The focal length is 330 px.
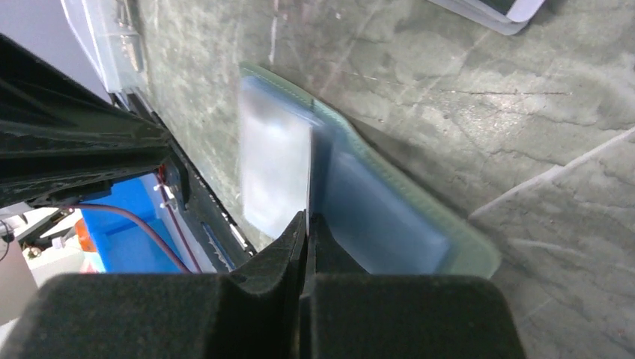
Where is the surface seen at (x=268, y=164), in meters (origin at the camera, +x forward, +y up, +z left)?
(0.184, 0.008, 0.031)

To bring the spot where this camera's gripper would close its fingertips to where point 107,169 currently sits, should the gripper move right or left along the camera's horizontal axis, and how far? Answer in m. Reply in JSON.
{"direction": "left", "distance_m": 0.087}

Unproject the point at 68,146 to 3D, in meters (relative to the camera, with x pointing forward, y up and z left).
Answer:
(0.122, 0.012, 0.097)

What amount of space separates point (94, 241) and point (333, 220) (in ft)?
1.931

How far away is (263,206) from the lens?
201 mm

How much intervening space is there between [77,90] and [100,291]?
14.9 centimetres

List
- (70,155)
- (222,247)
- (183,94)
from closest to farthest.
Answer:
(70,155) < (183,94) < (222,247)

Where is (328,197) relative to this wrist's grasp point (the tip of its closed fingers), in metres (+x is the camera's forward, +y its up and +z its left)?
(0.002, 0.010, -0.008)

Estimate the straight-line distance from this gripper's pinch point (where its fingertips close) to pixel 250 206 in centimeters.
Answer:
7.6

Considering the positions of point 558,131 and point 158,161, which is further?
point 158,161

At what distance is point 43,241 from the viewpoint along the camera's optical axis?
1167 mm

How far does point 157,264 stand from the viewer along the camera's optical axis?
58.2cm

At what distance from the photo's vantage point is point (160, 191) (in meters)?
0.510

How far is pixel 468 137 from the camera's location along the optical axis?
10.1cm

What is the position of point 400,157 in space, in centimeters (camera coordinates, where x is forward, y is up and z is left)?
(12.4, 0.8, -3.0)

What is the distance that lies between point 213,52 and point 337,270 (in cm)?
19.7

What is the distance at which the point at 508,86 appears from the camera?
0.287 ft

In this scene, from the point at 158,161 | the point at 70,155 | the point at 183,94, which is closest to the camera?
the point at 70,155

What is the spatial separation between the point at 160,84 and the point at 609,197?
387mm

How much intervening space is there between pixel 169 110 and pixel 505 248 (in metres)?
0.356

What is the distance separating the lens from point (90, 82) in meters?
0.608

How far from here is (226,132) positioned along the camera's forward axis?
0.823 ft

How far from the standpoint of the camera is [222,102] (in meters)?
0.238

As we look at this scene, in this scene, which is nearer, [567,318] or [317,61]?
[567,318]

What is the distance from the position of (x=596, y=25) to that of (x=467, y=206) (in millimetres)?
59

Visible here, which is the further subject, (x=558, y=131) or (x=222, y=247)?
(x=222, y=247)

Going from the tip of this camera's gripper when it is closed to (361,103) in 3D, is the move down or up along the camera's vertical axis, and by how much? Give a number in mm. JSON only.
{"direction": "up", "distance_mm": 49}
